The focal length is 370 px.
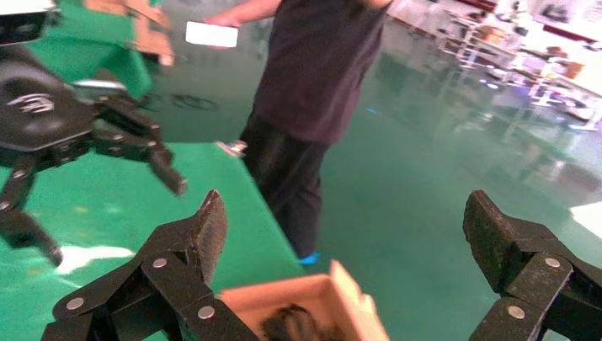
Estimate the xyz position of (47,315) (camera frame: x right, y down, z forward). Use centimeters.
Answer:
(-33.6, 19.3, 49.8)

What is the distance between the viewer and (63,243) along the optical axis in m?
0.598

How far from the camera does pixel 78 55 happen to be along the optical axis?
1.591 m

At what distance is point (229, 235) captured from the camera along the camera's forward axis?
0.712 m

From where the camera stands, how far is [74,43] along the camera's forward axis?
1561 mm

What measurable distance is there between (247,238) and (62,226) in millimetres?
310

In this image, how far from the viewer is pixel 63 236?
0.611m

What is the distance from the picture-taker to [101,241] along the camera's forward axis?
2.038 feet

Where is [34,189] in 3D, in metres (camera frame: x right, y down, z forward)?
(-0.477, 0.035, 0.679)

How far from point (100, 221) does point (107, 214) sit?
0.072 ft

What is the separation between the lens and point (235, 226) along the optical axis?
28.91 inches

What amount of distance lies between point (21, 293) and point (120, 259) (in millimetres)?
129

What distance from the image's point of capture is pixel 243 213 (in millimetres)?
778

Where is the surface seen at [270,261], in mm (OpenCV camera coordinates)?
(-56, 170, 685)

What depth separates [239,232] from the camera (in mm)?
725

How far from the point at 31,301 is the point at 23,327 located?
3.9 cm

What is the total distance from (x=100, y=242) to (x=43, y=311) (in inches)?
5.48
